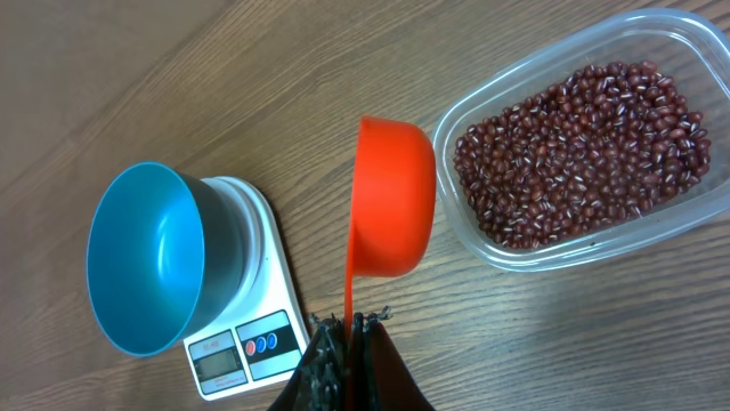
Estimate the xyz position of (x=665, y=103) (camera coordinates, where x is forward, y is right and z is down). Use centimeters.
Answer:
(21.4, 17.7, -5.9)

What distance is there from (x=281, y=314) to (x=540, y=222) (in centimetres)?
23.7

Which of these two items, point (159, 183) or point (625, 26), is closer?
point (625, 26)

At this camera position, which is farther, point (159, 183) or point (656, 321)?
point (159, 183)

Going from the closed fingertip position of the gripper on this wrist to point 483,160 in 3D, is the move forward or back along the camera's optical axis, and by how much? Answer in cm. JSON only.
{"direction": "forward", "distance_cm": 15.3}

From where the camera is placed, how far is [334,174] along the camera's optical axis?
0.36m

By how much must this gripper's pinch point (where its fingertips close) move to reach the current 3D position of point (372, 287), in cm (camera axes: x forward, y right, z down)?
(23.4, 0.9, 3.9)

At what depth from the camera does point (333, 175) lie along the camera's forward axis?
35.8cm

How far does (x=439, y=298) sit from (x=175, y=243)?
27.7 cm

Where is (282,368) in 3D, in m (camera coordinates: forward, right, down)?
(0.345, -0.075, 0.153)

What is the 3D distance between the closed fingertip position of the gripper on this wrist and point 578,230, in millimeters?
183

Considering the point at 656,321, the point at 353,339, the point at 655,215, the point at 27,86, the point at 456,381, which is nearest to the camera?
the point at 353,339

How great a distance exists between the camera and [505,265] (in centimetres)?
21.3

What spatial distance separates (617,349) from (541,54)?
198mm

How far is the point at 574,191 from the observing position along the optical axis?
8.86 inches

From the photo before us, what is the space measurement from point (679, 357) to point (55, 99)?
0.74m

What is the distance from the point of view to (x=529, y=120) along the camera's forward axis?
0.24m

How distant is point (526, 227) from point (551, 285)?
6.5cm

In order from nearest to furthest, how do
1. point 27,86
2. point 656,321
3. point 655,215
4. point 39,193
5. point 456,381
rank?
1. point 655,215
2. point 656,321
3. point 456,381
4. point 27,86
5. point 39,193

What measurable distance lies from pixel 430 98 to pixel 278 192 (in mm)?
178

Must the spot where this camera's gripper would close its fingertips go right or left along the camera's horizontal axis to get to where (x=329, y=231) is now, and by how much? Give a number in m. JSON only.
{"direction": "left", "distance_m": 0.031}

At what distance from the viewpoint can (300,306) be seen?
14.17 inches

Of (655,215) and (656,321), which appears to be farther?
(656,321)

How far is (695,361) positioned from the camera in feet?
0.74

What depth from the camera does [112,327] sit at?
1.097ft

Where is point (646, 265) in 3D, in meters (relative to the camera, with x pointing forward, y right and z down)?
(0.242, 0.187, 0.040)

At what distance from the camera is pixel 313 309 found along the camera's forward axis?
353 millimetres
